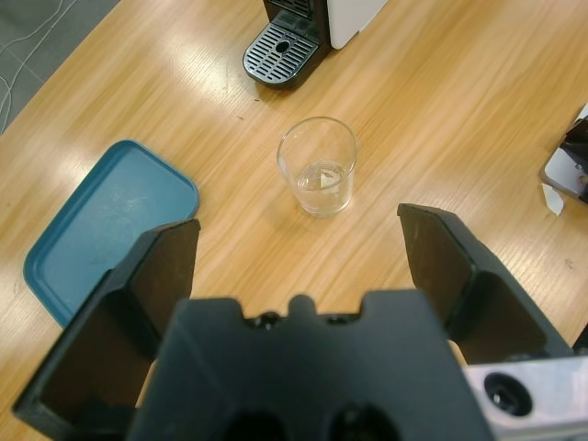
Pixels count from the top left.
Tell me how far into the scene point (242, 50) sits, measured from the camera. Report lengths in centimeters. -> About 39.0 cm.
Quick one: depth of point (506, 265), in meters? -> About 0.268 m.
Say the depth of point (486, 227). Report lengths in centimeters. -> About 27.9 cm.
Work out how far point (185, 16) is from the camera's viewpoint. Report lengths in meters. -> About 0.427 m.
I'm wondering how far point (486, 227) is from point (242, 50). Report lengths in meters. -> About 0.392 m.
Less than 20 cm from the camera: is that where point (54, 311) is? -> No.
